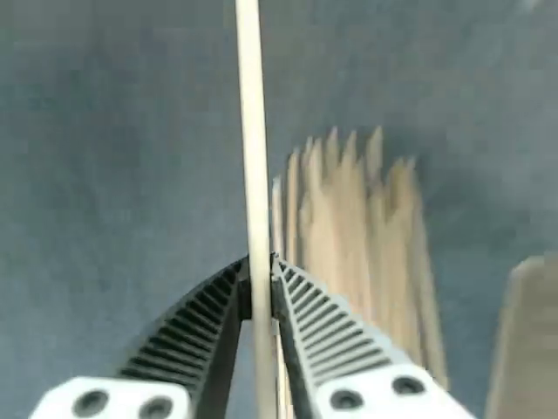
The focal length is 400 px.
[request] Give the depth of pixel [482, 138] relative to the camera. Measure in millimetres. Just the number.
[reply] 305
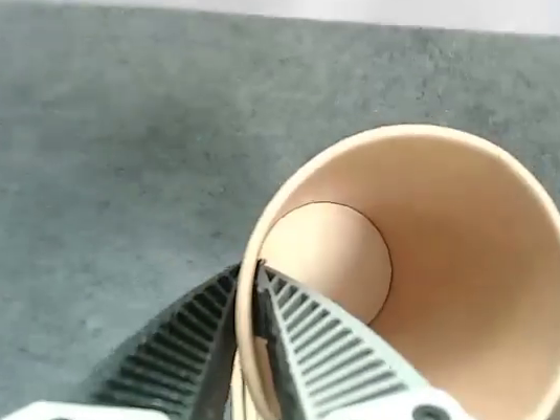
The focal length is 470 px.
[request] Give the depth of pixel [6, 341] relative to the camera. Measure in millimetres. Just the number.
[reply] 249
